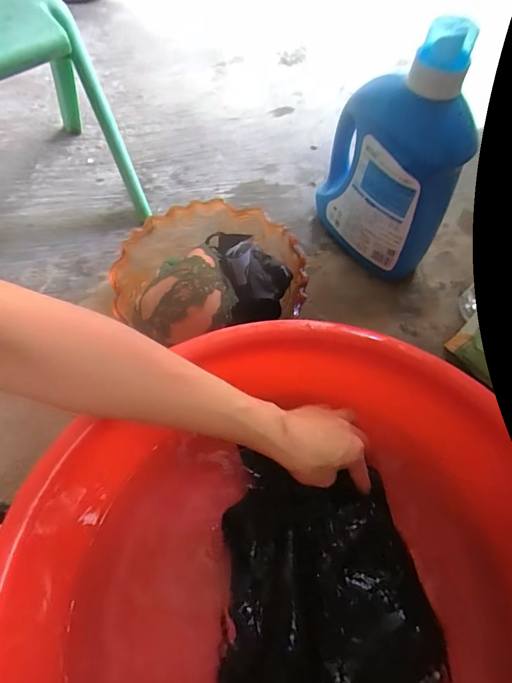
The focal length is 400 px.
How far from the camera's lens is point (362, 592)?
0.373 meters

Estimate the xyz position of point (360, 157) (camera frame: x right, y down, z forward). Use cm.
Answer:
(13.5, -23.9, 51.9)

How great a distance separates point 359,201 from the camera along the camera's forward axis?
1.832 ft

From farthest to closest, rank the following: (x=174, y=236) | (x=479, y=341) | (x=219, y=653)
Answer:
(x=174, y=236)
(x=479, y=341)
(x=219, y=653)

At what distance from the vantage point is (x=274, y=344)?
402 millimetres

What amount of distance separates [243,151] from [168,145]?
14.7 centimetres

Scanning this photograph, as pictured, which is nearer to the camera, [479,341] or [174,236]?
[479,341]

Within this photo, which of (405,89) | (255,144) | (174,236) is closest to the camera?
(405,89)

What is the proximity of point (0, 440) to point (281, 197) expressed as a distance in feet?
1.855

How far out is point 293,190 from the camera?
70.8 centimetres

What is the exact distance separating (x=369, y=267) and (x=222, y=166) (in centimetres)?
34.0

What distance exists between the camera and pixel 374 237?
57.2 cm

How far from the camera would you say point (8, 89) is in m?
0.870

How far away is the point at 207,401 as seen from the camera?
0.311 m

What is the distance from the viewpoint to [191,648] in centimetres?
35.0

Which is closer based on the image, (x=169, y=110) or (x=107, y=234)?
(x=107, y=234)

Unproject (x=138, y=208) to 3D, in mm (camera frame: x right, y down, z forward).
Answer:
(-198, -224, 678)

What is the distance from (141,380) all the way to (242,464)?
196 millimetres

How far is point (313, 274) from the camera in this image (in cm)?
62.7

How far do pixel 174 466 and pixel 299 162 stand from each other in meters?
0.588

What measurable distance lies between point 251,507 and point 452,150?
452 millimetres

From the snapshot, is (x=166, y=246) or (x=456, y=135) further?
(x=166, y=246)

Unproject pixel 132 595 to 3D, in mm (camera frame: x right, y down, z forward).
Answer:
(-117, 241, 380)
